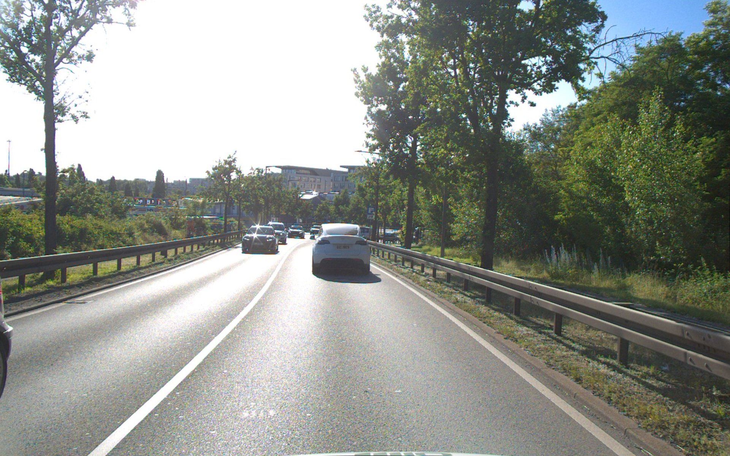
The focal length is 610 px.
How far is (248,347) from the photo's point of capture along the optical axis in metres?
7.88

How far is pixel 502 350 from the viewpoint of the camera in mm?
7707

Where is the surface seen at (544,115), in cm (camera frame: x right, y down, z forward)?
(1967, -1176, 6971)

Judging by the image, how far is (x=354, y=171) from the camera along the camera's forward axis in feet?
127

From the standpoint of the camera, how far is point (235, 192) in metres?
51.1

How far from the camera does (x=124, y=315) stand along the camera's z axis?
1029 centimetres

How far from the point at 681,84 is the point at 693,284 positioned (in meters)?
17.9

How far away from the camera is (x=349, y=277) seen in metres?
18.6

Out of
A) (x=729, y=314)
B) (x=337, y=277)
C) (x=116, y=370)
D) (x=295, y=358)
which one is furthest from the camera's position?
(x=337, y=277)

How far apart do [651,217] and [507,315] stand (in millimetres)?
14728

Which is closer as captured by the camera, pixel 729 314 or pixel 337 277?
pixel 729 314

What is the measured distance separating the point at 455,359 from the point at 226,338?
3.17 m

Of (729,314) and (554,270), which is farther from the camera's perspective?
(554,270)

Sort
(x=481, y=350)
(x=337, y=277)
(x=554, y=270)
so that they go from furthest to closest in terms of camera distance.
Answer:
(x=554, y=270), (x=337, y=277), (x=481, y=350)

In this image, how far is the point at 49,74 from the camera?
1489 cm

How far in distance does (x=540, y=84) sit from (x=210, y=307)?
9.49 m

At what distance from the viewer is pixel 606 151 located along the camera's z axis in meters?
25.3

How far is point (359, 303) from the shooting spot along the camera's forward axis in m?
12.5

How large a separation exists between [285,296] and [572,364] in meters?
7.93

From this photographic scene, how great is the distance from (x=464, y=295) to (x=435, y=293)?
40.8 inches

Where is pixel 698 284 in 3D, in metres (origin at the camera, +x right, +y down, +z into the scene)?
(7.89, 1.39, 14.80)

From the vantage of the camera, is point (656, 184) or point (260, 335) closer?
point (260, 335)

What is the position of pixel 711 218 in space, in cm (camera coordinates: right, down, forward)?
(1055, -18, 1905)
